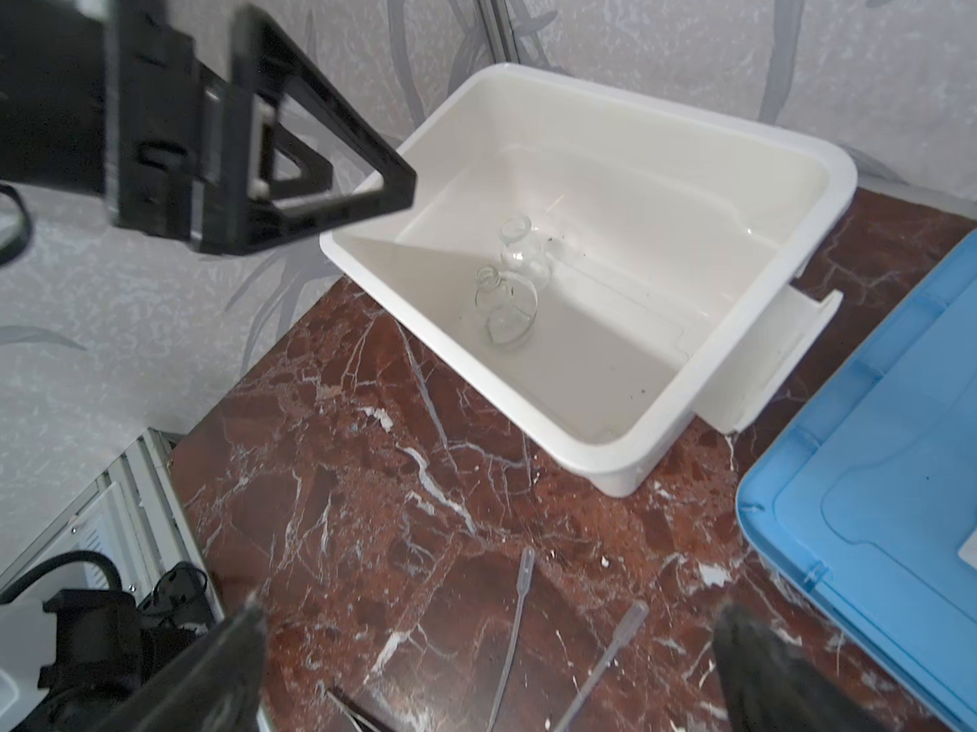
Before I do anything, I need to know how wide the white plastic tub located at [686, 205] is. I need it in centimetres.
23.8
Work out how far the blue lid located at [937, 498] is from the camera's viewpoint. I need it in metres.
0.303
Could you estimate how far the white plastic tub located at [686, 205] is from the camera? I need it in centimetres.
35.7
